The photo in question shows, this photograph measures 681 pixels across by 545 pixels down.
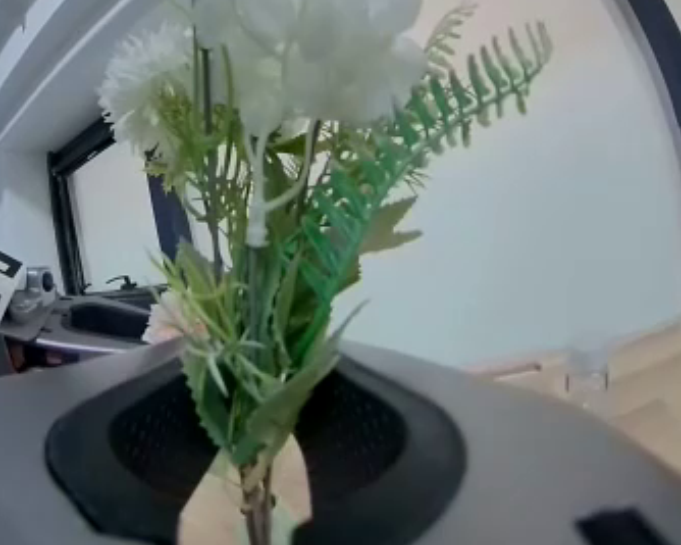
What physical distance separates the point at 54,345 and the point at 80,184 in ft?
5.095

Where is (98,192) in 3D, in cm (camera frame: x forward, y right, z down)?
(112.7, -112.9, -32.8)

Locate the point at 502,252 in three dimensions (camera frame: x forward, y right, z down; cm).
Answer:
(82.9, 43.3, -3.9)

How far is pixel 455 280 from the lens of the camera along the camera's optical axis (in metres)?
0.877

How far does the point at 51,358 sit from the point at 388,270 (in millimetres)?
823

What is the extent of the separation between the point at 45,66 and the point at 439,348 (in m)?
1.801

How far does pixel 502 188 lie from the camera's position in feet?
2.589

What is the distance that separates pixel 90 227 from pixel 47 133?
0.549 m

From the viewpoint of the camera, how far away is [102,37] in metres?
0.621

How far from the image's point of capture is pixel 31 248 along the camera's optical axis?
41.73 inches

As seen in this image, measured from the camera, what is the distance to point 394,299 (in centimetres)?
93.1

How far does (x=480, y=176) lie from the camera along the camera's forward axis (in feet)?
2.603

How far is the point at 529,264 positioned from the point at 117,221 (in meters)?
1.536

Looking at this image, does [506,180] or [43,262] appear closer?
[506,180]

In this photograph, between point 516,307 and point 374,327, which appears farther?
point 374,327

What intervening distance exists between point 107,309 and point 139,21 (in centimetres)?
92.1

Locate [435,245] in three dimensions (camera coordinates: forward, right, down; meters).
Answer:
(0.867, 0.260, -0.066)

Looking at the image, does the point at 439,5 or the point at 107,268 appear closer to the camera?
the point at 439,5

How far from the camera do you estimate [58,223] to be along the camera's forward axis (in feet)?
3.841

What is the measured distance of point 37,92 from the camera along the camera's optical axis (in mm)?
736

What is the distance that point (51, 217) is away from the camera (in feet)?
3.769
